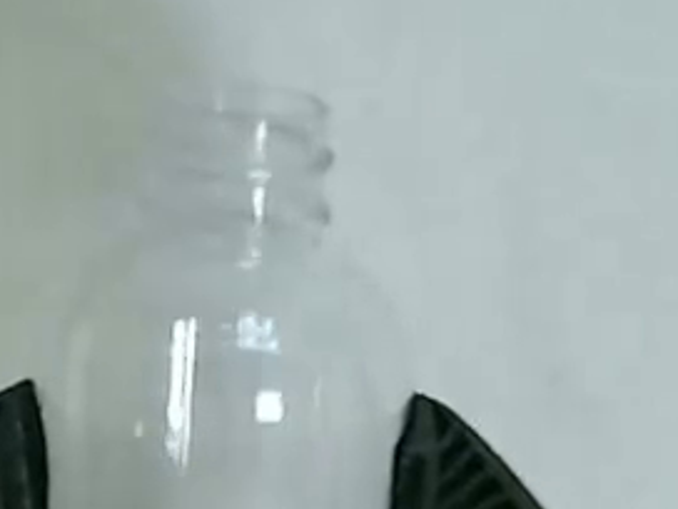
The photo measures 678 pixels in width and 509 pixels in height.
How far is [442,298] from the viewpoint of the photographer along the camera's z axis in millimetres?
165

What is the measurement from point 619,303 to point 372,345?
0.121 ft

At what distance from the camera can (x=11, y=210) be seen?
0.154 meters

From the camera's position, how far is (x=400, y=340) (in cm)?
16.6

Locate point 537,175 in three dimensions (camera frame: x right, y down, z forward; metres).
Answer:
(0.027, -0.011, 0.159)

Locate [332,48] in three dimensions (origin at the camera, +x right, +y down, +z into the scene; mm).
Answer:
(-1, -27, 150)

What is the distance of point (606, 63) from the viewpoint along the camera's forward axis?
153mm

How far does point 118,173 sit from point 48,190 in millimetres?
10

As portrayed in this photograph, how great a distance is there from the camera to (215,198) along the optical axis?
0.151 m

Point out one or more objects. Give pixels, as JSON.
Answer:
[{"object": "uncapped bottle", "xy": [228, 330]}]

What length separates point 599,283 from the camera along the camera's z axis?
16.6 cm

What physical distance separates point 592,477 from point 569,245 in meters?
0.040

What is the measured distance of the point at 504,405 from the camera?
17.3cm

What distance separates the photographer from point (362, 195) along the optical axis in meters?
0.157
